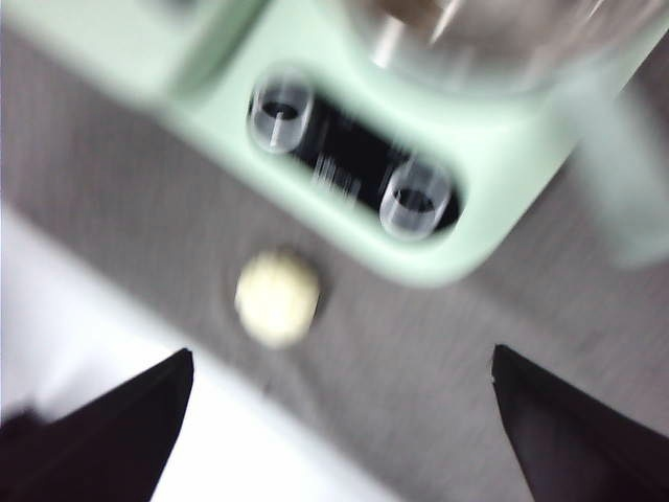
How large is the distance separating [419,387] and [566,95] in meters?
0.208

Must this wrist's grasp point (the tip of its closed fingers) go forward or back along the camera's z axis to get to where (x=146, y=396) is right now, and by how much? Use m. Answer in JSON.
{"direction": "back", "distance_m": 0.026}

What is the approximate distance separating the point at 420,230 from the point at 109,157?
23.5 cm

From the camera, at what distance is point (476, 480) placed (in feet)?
1.056

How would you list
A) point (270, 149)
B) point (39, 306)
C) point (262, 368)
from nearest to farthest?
point (270, 149), point (262, 368), point (39, 306)

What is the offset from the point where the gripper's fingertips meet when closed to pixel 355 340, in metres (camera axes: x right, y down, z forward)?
(0.008, 0.034, 0.204)

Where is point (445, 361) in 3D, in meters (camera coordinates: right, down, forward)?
(0.069, 0.075, 0.318)

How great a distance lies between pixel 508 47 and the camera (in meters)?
0.175

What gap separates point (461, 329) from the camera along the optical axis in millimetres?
315

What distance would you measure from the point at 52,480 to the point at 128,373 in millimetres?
313

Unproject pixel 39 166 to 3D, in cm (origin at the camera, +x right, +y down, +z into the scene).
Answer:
(-22.6, -6.2, 35.2)

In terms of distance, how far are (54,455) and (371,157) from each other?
209 mm

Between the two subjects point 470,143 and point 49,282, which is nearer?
point 470,143

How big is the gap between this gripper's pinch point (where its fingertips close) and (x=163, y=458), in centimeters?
4.8

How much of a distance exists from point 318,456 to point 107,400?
0.897 feet

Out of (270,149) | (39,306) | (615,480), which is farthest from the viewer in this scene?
(39,306)

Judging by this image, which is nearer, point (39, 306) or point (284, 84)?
point (284, 84)

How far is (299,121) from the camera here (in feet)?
0.801

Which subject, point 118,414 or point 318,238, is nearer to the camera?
point 118,414

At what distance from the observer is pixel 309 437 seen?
1.110 feet

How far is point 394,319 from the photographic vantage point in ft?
1.055

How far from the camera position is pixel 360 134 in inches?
10.11

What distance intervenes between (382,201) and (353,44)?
85 mm

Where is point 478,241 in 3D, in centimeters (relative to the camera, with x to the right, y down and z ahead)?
(7.3, -0.5, 25.5)

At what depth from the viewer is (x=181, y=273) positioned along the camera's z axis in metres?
0.343

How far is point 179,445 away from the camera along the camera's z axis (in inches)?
13.98

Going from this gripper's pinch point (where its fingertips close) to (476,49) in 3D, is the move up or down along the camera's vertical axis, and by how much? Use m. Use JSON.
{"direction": "up", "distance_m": 0.105}
